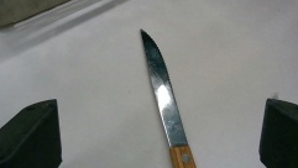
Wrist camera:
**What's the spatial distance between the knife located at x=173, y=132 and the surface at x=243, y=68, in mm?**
95 millimetres

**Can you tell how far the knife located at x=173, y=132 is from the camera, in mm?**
183 millimetres

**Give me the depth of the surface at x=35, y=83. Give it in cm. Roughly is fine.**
19 centimetres

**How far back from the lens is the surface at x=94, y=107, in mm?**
186 millimetres

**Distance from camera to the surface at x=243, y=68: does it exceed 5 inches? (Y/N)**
Y

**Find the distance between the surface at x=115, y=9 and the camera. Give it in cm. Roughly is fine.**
24 centimetres

